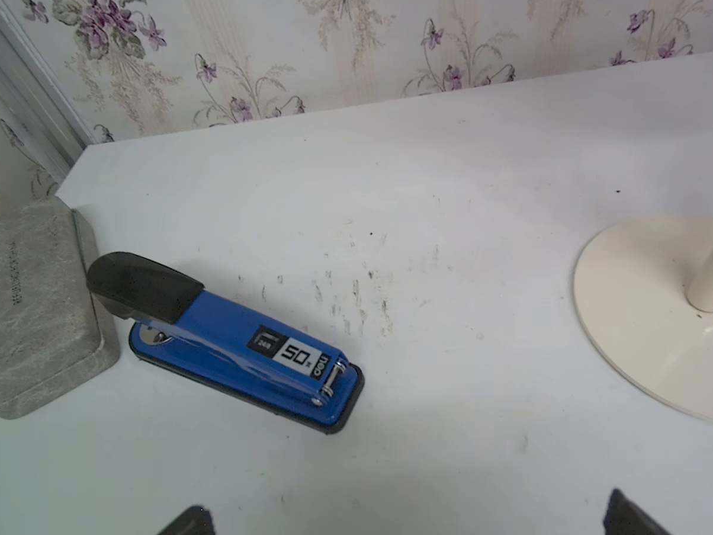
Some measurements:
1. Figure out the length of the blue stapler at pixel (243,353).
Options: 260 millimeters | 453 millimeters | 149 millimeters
149 millimeters
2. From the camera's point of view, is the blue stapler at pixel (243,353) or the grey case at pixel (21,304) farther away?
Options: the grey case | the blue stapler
the grey case
